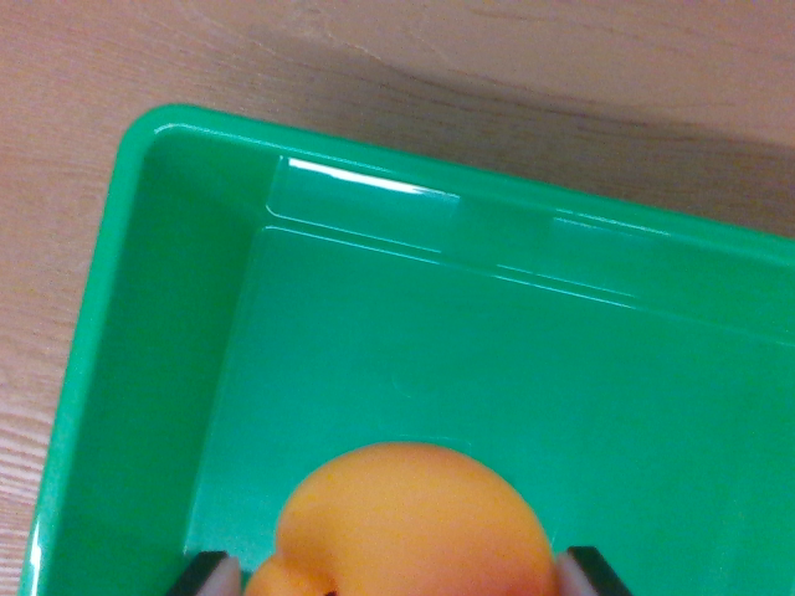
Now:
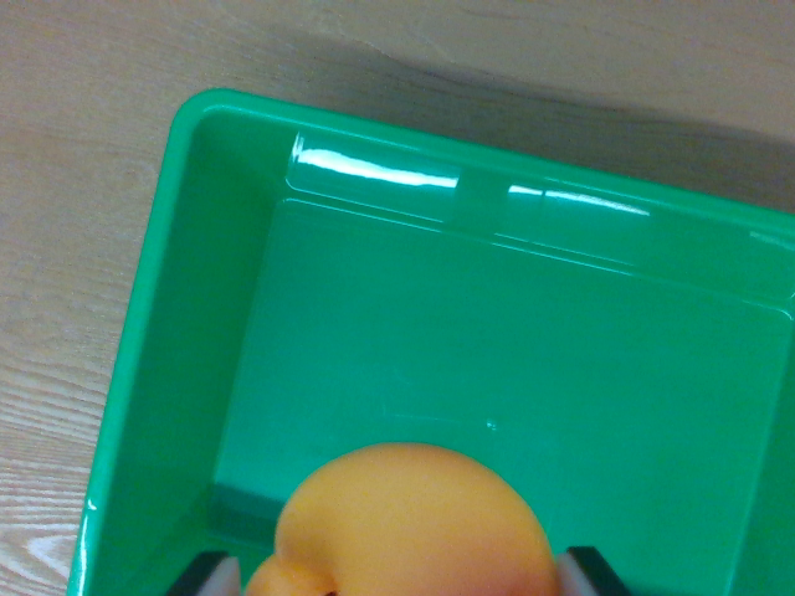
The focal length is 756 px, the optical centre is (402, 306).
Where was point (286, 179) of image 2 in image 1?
[266, 205]
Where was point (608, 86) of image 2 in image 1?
[636, 97]
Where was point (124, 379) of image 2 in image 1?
[62, 455]
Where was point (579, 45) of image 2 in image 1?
[603, 50]
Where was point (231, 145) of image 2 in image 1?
[195, 170]
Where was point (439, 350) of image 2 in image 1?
[442, 401]
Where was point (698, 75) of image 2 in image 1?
[741, 84]
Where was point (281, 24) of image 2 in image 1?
[261, 25]
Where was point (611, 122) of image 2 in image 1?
[641, 138]
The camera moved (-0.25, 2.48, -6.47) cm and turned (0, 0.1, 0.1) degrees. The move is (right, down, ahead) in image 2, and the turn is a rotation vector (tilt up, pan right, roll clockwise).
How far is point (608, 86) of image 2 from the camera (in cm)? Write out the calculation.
In image 1: (636, 97)
Lens distortion: small
With the camera's turn undone = (636, 97) rotated by (0, -0.1, -0.1) degrees = (634, 97)
Parallax in x = 634 − 608 = 26 px
Pixels from centre = 634 − 402 = 232 px
Depth = (focal length × move right − pixels from centre × move ahead) ÷ parallax = (756 × (-0.25) − 232 × (-6.47)) ÷ 26 = (-189 − (-1501.04)) ÷ 26 = 1312.04 ÷ 26 = 50.5 cm
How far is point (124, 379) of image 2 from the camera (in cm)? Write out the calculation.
In image 1: (62, 455)
Lens distortion: small
With the camera's turn undone = (62, 455) rotated by (0, -0.1, -0.1) degrees = (61, 456)
Parallax in y = 456 − 379 = 77 px
Pixels from centre = 456 − 306 = 150 px
Depth = (focal length × move down − pixels from centre × move ahead) ÷ parallax = (756 × 2.48 − 150 × (-6.47)) ÷ 77 = (1874.88 − (-970.5)) ÷ 77 = 2845.38 ÷ 77 = 37.0 cm
